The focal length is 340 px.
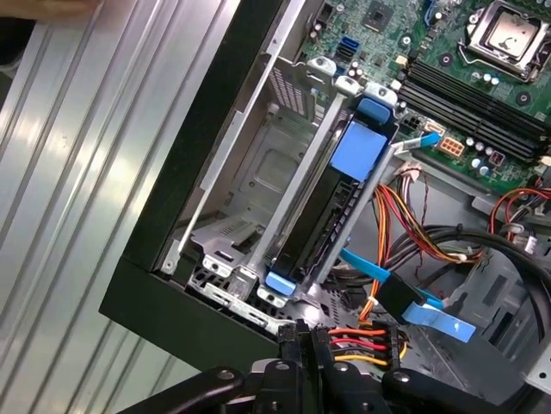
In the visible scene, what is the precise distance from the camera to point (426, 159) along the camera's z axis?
32.1 centimetres

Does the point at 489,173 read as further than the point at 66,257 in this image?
No

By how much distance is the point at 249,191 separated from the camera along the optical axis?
34.8 centimetres

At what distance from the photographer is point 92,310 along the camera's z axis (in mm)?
383

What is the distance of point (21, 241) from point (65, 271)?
0.061m

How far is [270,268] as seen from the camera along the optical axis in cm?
19.7

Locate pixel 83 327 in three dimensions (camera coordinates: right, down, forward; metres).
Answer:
(-0.219, 0.132, 0.385)

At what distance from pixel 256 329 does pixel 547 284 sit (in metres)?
0.192

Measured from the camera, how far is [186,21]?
1.137 ft

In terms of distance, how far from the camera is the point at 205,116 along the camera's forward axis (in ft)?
0.567

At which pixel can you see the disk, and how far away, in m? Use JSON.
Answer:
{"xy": [312, 235], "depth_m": 0.192}

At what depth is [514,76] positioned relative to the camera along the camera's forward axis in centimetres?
29.6

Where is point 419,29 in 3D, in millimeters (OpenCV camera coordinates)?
(131, -164, 305)

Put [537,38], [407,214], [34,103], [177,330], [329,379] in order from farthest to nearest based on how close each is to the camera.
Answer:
[34,103] > [537,38] > [407,214] > [177,330] > [329,379]

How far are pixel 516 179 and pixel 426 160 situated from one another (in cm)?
7.9

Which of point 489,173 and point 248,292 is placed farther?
point 489,173

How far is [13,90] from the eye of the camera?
1.221 ft

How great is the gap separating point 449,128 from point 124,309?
11.85 inches
